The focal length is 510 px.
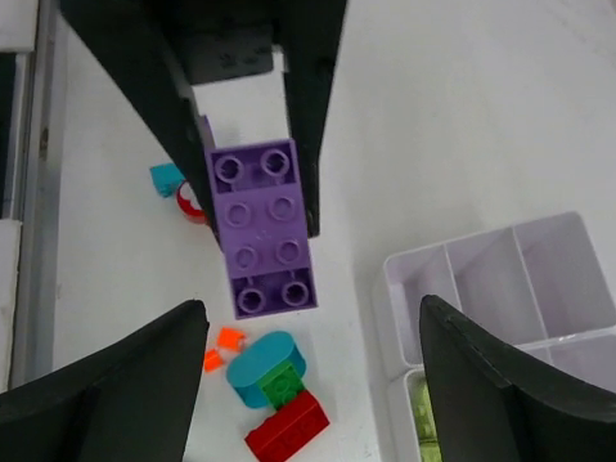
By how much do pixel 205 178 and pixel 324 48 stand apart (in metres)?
0.07

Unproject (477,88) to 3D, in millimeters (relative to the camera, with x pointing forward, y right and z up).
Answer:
(596, 201, 169)

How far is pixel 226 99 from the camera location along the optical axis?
562mm

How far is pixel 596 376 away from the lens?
370 mm

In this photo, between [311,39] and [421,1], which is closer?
[311,39]

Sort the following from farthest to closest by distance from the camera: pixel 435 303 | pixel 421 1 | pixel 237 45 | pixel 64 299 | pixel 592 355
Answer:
1. pixel 421 1
2. pixel 64 299
3. pixel 592 355
4. pixel 237 45
5. pixel 435 303

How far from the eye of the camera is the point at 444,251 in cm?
40.9

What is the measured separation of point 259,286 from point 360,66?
466 mm

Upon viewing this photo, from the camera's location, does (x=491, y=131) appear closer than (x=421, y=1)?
Yes

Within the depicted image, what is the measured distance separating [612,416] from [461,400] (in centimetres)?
4.3

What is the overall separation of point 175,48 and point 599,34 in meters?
0.65

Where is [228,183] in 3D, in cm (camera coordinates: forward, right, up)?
(18.8, -2.9, 1.7)

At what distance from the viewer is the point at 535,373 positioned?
86mm

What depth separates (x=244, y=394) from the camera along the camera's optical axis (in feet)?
1.34

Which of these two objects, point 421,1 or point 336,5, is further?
point 421,1

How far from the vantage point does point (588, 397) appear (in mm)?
73

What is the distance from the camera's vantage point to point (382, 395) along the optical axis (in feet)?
1.46

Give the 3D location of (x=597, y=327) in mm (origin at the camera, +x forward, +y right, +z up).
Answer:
(366, 216, -72)

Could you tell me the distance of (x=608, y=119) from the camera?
1.941 ft

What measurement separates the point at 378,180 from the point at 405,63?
166 mm

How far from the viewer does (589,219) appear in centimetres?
53.4

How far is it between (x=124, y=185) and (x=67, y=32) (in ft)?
0.69

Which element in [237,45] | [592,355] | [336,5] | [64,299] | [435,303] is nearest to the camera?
[435,303]
